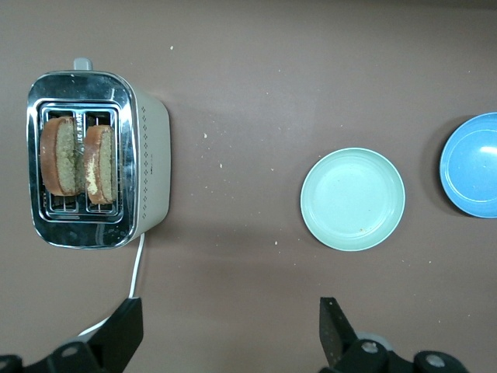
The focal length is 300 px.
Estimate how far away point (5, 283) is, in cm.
61.7
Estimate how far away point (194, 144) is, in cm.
58.4
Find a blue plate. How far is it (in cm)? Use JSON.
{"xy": [469, 165], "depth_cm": 57.0}
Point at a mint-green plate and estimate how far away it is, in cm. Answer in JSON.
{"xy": [352, 200], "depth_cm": 58.1}
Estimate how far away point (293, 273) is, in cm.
60.6
